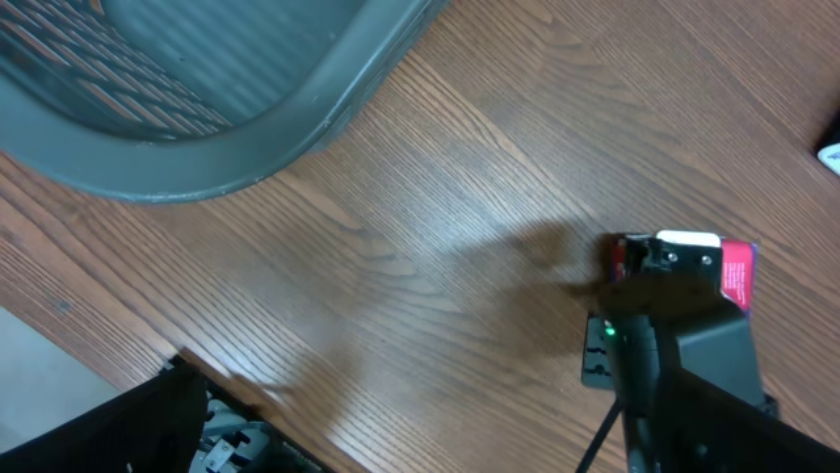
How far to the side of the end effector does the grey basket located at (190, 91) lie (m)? 0.210m left
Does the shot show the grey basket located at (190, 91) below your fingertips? no
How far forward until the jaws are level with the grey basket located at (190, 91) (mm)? ~333mm
